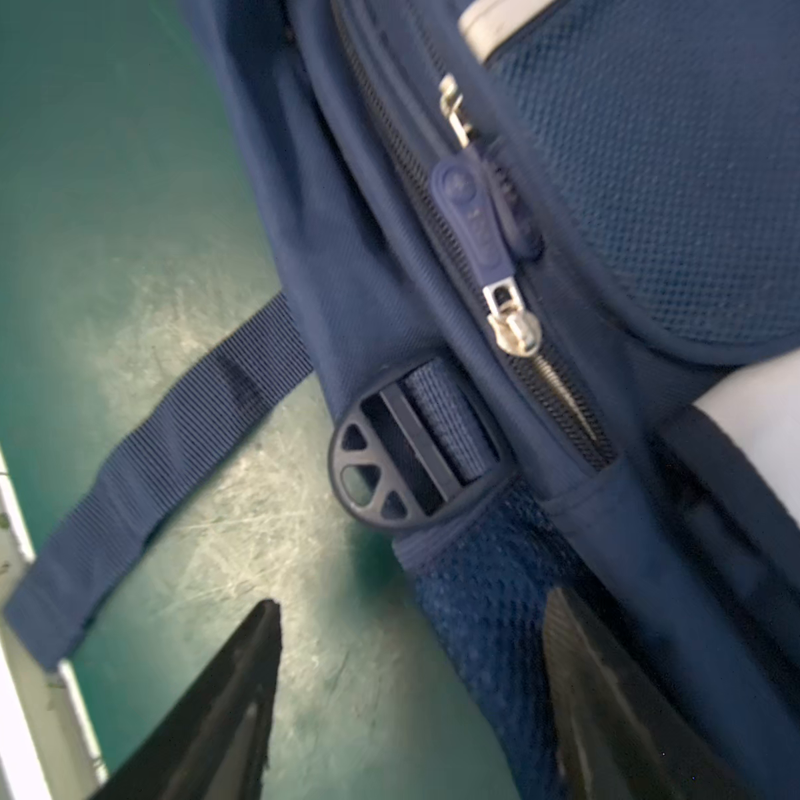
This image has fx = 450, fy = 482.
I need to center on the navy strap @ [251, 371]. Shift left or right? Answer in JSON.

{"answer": "left"}

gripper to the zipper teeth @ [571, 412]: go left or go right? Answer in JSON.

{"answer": "right"}

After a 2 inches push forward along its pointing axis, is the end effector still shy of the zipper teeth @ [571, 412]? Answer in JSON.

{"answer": false}

